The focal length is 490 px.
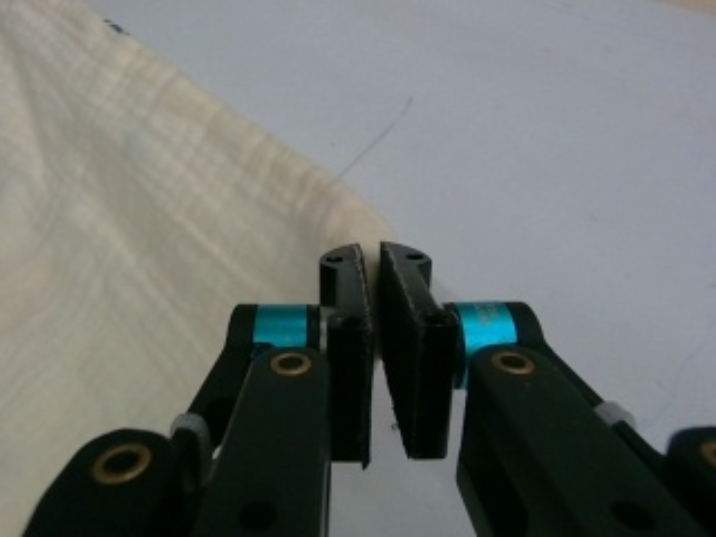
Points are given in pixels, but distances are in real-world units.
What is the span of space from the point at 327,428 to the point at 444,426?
0.100 feet

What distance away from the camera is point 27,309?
6.95 inches

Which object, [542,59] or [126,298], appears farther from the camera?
[542,59]

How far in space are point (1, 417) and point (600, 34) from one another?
11.06 inches

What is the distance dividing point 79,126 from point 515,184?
0.643 ft

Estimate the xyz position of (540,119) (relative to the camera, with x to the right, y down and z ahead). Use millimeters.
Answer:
(72, -59, 198)

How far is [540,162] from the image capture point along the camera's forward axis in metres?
0.187

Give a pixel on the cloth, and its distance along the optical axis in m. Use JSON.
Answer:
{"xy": [14, 278], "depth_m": 0.185}

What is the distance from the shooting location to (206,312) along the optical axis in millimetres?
166

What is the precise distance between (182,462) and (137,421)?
0.347 ft

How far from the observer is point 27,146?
8.72 inches

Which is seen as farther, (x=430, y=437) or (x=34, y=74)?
(x=34, y=74)

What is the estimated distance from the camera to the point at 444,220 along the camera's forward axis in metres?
0.177

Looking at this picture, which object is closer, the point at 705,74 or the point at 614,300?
the point at 614,300

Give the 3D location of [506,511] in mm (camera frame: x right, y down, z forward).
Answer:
(19, 31, 64)

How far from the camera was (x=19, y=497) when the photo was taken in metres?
0.139

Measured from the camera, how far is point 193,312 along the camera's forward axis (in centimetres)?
16.7

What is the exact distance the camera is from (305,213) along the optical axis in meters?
0.166
